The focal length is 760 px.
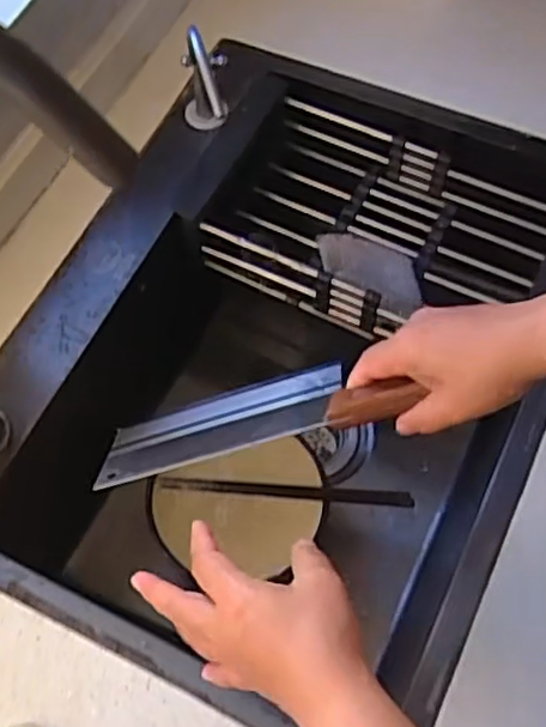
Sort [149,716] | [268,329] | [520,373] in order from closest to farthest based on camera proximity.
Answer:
1. [520,373]
2. [149,716]
3. [268,329]

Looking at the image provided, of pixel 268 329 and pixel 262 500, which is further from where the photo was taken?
pixel 268 329

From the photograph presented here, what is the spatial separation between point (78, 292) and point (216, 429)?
211 mm

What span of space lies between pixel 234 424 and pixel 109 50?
0.446 meters

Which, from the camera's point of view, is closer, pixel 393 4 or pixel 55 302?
pixel 55 302

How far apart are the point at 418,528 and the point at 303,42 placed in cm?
59.9

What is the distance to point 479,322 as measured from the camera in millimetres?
476

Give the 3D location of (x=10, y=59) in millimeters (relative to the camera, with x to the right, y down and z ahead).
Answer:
(-104, -120, 304)

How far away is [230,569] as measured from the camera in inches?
16.94

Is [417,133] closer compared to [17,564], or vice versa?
[17,564]

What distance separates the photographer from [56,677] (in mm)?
533

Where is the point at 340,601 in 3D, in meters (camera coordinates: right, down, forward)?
(0.036, 0.128, 0.405)

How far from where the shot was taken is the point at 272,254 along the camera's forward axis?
2.411ft

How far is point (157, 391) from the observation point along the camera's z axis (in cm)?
88.6

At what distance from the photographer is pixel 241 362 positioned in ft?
3.340

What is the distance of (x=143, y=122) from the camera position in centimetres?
78.8

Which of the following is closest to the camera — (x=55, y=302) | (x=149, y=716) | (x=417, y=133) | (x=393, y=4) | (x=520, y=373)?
(x=520, y=373)

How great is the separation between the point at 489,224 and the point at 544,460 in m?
0.295

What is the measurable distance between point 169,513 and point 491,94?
0.718 meters

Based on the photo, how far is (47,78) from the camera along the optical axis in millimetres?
317

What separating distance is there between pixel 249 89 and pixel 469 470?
1.481 ft

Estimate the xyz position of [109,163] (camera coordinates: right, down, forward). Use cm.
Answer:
(-7.7, -9.3, 35.9)

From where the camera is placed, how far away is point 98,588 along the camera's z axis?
75.1cm
